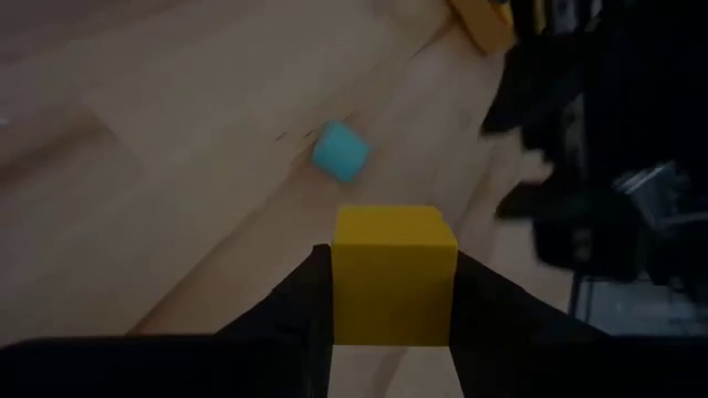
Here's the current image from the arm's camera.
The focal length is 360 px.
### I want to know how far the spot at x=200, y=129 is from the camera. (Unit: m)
0.191 meters

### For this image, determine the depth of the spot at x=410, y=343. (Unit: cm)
8.8 centimeters

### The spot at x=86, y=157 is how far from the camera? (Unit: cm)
15.6 centimeters

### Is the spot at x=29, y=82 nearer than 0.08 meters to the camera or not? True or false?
false

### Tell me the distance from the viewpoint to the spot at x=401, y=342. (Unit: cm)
8.8 centimeters

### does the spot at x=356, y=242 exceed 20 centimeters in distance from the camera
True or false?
false

